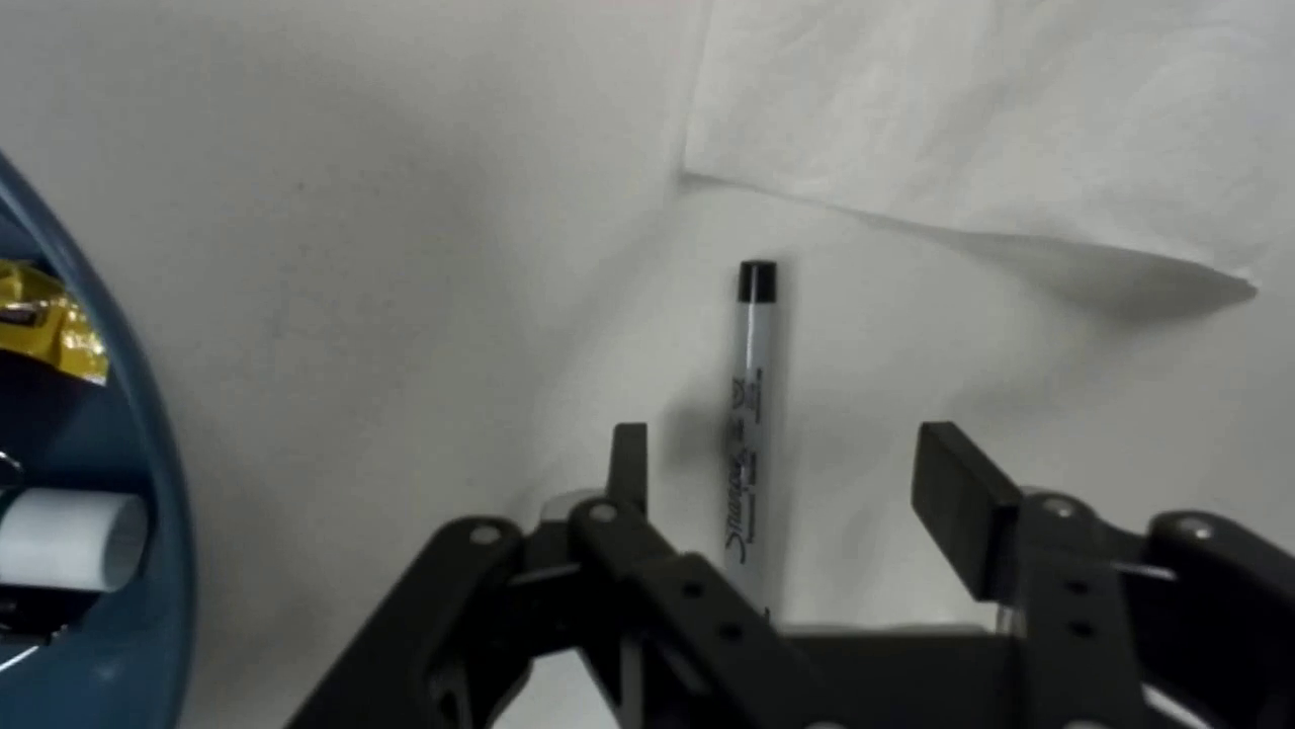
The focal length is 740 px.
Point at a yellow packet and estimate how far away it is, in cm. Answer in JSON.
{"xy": [47, 332], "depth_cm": 13.3}
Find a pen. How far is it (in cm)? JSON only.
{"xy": [757, 279], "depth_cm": 16.9}
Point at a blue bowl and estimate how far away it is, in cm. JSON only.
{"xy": [83, 431], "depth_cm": 14.8}
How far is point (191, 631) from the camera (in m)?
0.162
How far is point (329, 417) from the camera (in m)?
0.163
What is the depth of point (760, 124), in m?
0.167
